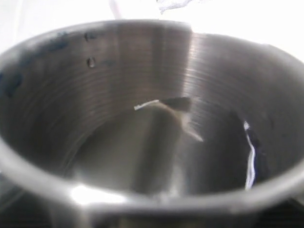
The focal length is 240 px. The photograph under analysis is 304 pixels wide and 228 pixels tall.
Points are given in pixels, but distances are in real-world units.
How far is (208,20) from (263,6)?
141 mm

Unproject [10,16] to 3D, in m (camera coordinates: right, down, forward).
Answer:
(-0.212, -0.146, 0.358)

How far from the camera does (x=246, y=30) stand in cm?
55.3

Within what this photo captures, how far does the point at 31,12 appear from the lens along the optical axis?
0.382m

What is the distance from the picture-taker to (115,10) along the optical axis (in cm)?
57.8

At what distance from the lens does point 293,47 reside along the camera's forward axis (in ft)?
1.506

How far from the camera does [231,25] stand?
59.4 cm

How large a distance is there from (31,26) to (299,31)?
1.658 ft

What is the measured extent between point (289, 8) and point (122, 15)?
40.5 centimetres

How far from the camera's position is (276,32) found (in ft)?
1.682

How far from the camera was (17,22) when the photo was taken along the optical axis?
1.199ft

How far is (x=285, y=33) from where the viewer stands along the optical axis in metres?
0.499

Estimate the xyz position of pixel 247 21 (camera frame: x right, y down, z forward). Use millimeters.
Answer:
(234, -226, 586)

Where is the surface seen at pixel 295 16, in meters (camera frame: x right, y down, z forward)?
(0.323, -0.220, 0.539)

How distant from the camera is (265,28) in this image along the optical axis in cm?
53.7

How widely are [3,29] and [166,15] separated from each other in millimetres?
546
